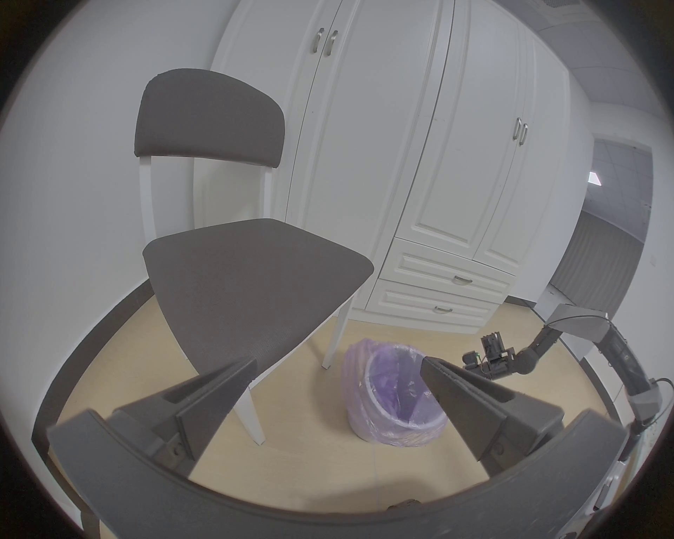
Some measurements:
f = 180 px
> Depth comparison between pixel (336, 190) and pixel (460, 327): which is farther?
pixel (460, 327)
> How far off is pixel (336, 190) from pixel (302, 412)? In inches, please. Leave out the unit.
27.9
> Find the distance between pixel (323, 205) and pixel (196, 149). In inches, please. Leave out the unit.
16.2
